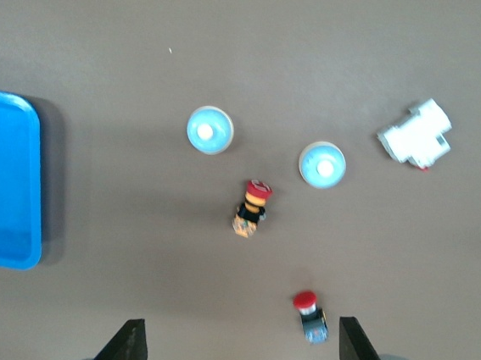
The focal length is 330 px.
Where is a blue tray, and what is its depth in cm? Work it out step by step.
Position in the image: (16, 201)
Endpoints: (16, 96), (16, 268)
Span in the image = 268 - 96 = 172 px
True span ≈ 25.7 cm
Distance = focal length * true span / span in the image = 330 * 25.7 / 172 = 49.3 cm
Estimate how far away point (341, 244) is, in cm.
49.7
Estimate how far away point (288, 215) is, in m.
0.49
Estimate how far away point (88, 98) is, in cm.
46.0
